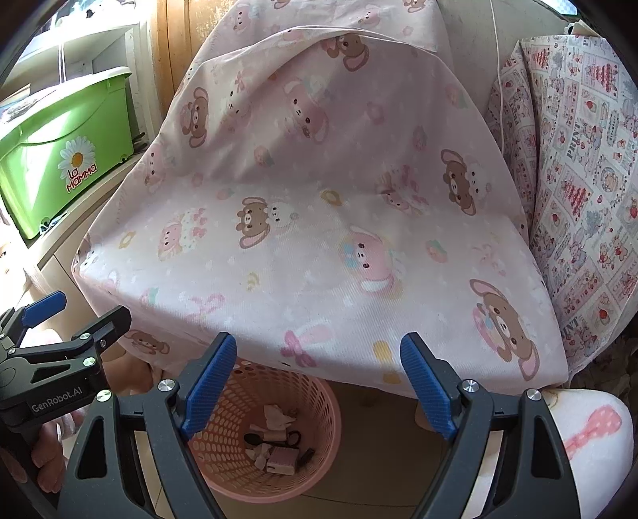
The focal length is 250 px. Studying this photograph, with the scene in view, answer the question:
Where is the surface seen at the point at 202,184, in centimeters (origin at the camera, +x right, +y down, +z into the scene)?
(-16.9, -12.2, 31.1)

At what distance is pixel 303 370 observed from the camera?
0.153m

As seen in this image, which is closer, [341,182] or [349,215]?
[349,215]

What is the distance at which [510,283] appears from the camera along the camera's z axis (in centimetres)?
17.9

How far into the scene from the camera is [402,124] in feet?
0.771

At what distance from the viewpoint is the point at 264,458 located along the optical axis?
0.383 metres

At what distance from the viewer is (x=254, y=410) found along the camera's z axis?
0.460 meters

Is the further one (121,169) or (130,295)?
(121,169)

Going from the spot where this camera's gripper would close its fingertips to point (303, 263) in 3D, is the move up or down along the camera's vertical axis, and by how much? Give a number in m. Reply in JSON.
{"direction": "up", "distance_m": 0.041}

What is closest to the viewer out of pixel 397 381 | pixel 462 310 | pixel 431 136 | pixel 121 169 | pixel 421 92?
pixel 397 381

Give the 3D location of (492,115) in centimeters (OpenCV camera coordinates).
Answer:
(32.3, -28.6, 30.3)

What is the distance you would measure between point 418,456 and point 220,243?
1.814ft

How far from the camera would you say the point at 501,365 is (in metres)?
0.126

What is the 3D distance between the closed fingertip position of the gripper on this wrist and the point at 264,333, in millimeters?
45

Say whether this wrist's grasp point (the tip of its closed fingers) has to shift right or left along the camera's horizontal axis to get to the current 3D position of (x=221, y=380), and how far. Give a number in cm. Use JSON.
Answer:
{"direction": "left", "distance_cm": 4.2}

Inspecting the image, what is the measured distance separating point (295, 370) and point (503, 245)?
25.0cm

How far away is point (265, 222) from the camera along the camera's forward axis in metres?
0.245

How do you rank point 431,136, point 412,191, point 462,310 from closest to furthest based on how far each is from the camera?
point 462,310, point 431,136, point 412,191

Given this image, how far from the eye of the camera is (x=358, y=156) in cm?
27.0

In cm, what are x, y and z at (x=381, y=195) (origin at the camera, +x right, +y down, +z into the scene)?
(7.5, -8.9, 27.8)

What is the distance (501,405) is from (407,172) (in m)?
0.276

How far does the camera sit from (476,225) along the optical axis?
24.3cm

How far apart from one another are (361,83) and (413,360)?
10.44 inches

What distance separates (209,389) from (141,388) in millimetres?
590

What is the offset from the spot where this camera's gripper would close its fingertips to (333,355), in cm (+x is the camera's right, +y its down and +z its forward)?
(0.8, 1.6, 1.4)

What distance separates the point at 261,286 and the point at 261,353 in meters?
0.052

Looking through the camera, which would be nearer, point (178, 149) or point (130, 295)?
point (130, 295)
